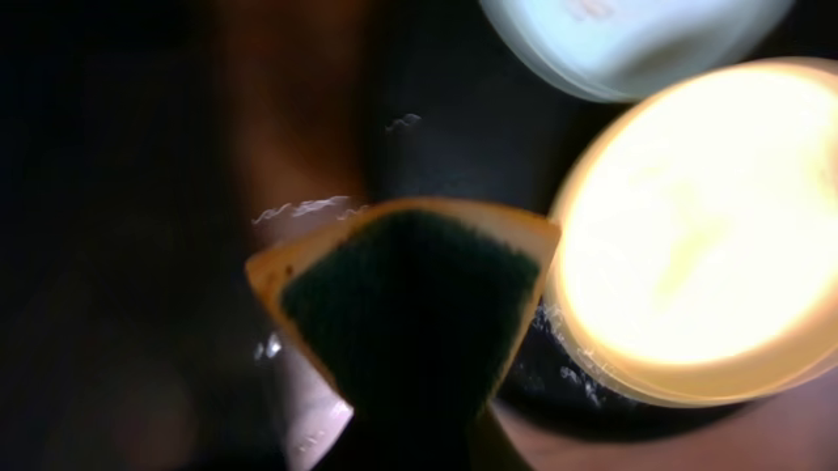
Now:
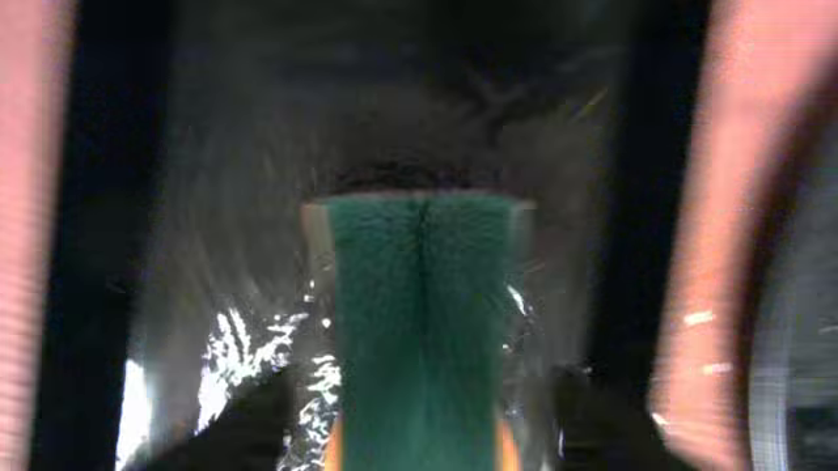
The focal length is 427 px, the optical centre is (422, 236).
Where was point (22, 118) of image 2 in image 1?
out of view
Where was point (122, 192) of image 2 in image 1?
out of view
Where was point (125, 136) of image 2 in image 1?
out of view
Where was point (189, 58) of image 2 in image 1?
out of view
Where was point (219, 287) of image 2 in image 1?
out of view
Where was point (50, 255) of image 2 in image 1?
out of view
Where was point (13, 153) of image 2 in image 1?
out of view
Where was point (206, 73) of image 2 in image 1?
out of view
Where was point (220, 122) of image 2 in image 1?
out of view
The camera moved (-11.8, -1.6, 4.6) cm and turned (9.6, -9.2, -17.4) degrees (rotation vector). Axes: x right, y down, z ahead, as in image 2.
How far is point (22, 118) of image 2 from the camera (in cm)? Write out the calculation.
Match in image 1: out of view, so can't triangulate
Depth: about 16.0 cm
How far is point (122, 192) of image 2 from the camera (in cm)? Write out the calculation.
Match in image 1: out of view, so can't triangulate
Depth: about 14.5 cm
